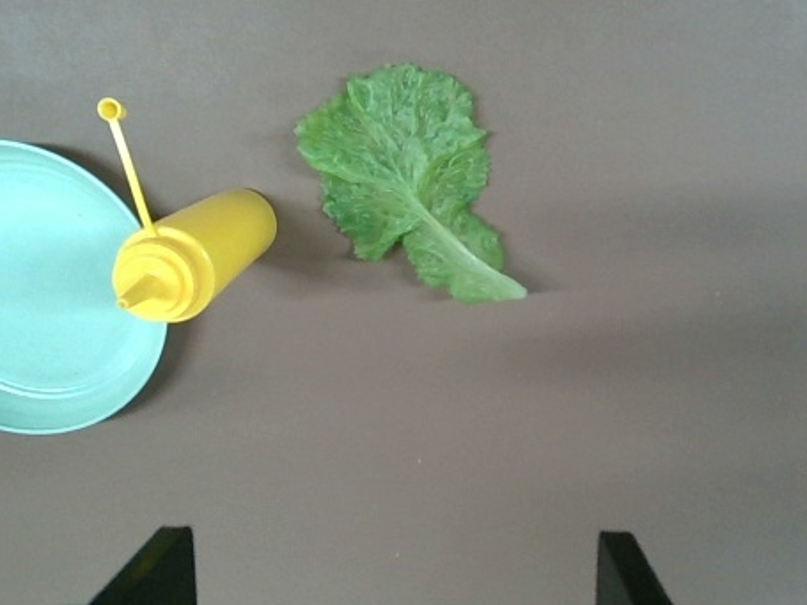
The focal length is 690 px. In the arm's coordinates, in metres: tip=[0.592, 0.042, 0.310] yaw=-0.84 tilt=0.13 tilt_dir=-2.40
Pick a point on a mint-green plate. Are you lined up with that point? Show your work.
Mint-green plate: at (0, 236)
Going straight down, the gripper lands at: (425, 280)
Error right in the image ~ -0.281 m
Error up in the image ~ 0.031 m
Image right, in the arm's axes = (cos(yaw), sin(yaw)) = (cos(-0.84), sin(-0.84)) = (0.667, -0.745)
Image up, in the arm's axes = (-sin(yaw), cos(yaw)) = (0.745, 0.667)
Move = error right * image right + error up * image up = -0.281 * (0.667, -0.745) + 0.031 * (0.745, 0.667) = (-0.164, 0.230) m
Goal = tip + move = (0.592, 0.042) + (-0.164, 0.230) = (0.428, 0.272) m
Distance to move = sqrt((-0.164)**2 + 0.230**2) = 0.282 m
Lined up (within 0.02 m)? 0.282 >= 0.02, so no
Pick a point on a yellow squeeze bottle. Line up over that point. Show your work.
Yellow squeeze bottle: at (185, 258)
Going straight down, the gripper lands at: (425, 280)
Error right in the image ~ -0.108 m
Error up in the image ~ 0.040 m
Image right, in the arm's axes = (cos(yaw), sin(yaw)) = (cos(-0.84), sin(-0.84)) = (0.667, -0.745)
Image up, in the arm's axes = (-sin(yaw), cos(yaw)) = (0.745, 0.667)
Move = error right * image right + error up * image up = -0.108 * (0.667, -0.745) + 0.040 * (0.745, 0.667) = (-0.042, 0.107) m
Goal = tip + move = (0.592, 0.042) + (-0.042, 0.107) = (0.550, 0.149) m
Distance to move = sqrt((-0.042)**2 + 0.107**2) = 0.115 m
Lined up to begin with (within 0.02 m)? 0.115 >= 0.02, so no
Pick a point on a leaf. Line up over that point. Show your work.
Leaf: at (398, 153)
Going straight down, the gripper lands at: (425, 280)
Error right in the image ~ -0.016 m
Error up in the image ~ 0.081 m
Image right, in the arm's axes = (cos(yaw), sin(yaw)) = (cos(-0.84), sin(-0.84)) = (0.667, -0.745)
Image up, in the arm's axes = (-sin(yaw), cos(yaw)) = (0.745, 0.667)
Move = error right * image right + error up * image up = -0.016 * (0.667, -0.745) + 0.081 * (0.745, 0.667) = (0.050, 0.066) m
Goal = tip + move = (0.592, 0.042) + (0.050, 0.066) = (0.642, 0.108) m
Distance to move = sqrt(0.050**2 + 0.066**2) = 0.083 m
Lined up to begin with (within 0.02 m)? 0.083 >= 0.02, so no
